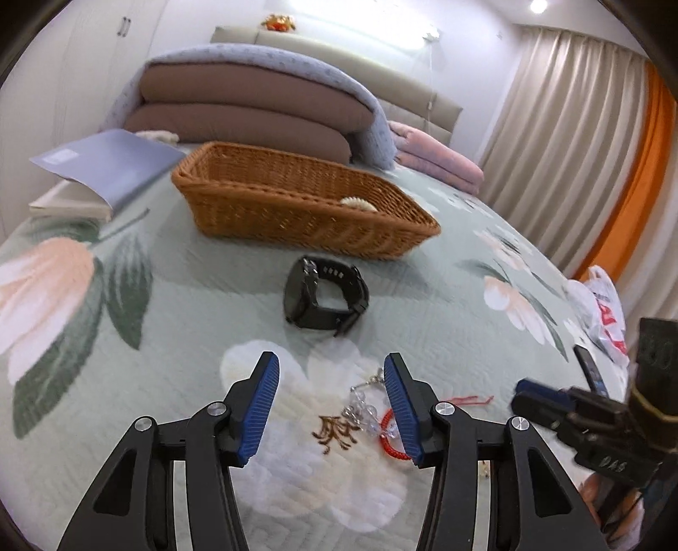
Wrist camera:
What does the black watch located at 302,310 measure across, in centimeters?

6.3 cm

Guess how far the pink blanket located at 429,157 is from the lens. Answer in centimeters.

120.1 cm

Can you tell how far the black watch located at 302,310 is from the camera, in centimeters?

17.7 cm

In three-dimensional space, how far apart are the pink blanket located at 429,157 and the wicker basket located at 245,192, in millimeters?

1324 mm

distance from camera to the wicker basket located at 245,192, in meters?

0.188 m

